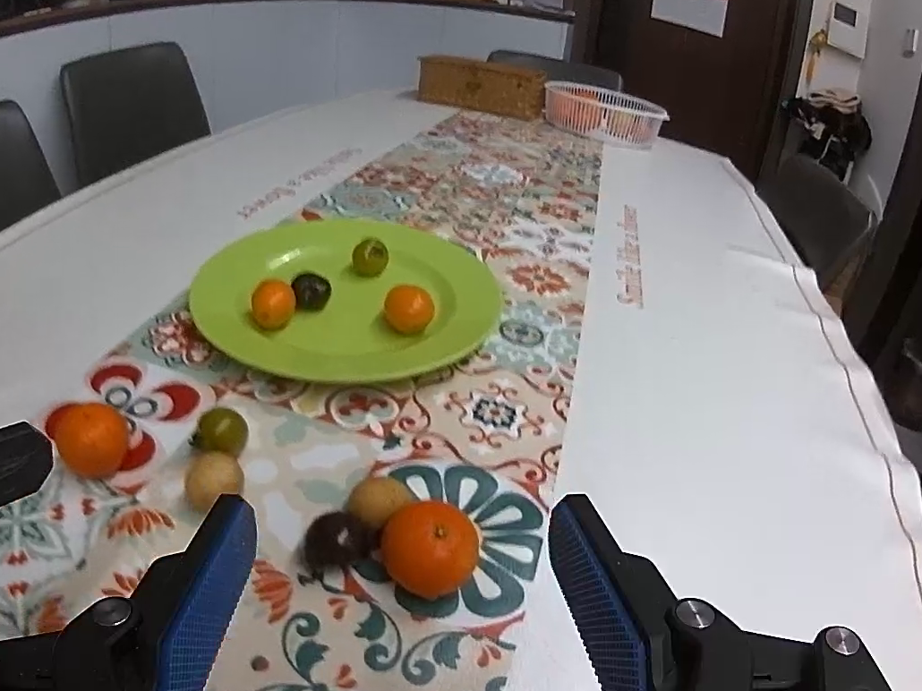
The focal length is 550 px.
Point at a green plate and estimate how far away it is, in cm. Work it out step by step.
Pixel: (347, 341)
Edges: (189, 300), (501, 300)
Span in the image = 501 - 189 = 312 px
Actual span ≈ 21.4 cm
Depth = focal length * actual span / span in the image = 550 * 21.4 / 312 = 37.7 cm
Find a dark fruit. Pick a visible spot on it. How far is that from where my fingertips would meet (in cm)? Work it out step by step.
Where the fingertips would meet: at (408, 506), depth ≈ 12.9 cm
Dark fruit: at (337, 540), depth ≈ 21.7 cm
Ahead = object depth - fingertip depth = 21.7 - 12.9 = 8.8 cm
Right of the fingertips ≈ -2.8 cm
Down from the fingertips ≈ 4.0 cm
Distance = sqrt(ahead^2 + right^2 + down^2) = sqrt(8.8^2 + (-2.8)^2 + 4.0^2) = 10.1 cm
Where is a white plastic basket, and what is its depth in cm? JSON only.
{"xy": [591, 111], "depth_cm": 94.4}
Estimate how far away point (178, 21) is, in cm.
115.8
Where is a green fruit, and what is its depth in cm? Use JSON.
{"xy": [372, 257], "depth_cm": 41.2}
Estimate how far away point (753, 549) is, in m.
0.238
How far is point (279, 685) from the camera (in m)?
0.179
